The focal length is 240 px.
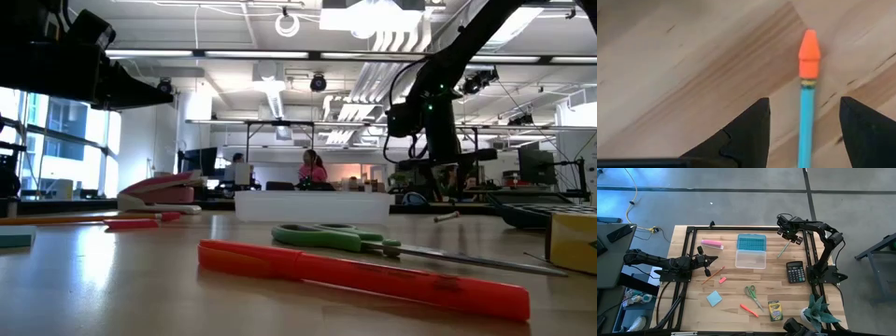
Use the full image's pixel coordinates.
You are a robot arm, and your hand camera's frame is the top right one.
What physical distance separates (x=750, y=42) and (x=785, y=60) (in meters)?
0.022

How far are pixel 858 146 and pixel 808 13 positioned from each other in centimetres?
8.1

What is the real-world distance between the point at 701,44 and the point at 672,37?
1.6 cm

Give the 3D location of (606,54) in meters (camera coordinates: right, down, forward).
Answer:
(-0.075, -0.016, 0.146)

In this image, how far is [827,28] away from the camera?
0.443 ft

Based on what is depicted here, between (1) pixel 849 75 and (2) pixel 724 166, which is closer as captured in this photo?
(2) pixel 724 166

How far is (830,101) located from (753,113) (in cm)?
7.2

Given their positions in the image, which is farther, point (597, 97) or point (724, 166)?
point (597, 97)

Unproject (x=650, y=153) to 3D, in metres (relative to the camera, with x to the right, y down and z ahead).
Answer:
(-0.055, 0.040, 0.156)

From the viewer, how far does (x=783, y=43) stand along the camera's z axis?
0.138 metres

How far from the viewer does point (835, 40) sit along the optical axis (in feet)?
0.447

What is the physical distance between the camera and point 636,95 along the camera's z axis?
5.89 inches

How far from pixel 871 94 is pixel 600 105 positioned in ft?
0.514

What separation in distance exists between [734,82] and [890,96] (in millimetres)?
95

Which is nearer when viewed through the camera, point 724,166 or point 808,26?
point 724,166

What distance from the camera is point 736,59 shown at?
0.466ft

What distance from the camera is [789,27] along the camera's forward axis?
0.447 ft

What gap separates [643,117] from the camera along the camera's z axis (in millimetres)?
152

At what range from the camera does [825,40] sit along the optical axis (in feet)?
0.448

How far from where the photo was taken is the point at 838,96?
143mm

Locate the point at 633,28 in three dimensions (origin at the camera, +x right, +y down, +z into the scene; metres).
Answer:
(-0.060, -0.031, 0.142)
